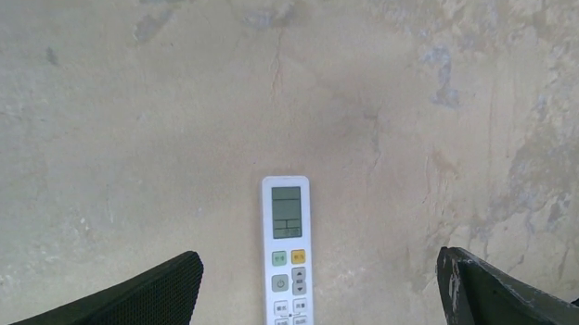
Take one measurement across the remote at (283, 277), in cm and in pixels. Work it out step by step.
Actual span ≈ 3.4 cm
Edges: (264, 278), (311, 277)
Apparent span = √((311 − 264)² + (278 − 277)²) = 47 px
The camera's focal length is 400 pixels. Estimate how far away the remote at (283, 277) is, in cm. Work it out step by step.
Distance from the camera = focal length × actual span / apparent span = 400 × 3.4 / 47 = 28.9 cm
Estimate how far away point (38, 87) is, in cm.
25.5
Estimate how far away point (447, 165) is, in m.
0.361
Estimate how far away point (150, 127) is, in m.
0.277
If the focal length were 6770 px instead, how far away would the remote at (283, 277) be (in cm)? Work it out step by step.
Distance from the camera = focal length × actual span / apparent span = 6770 × 3.4 / 47 = 489.7 cm
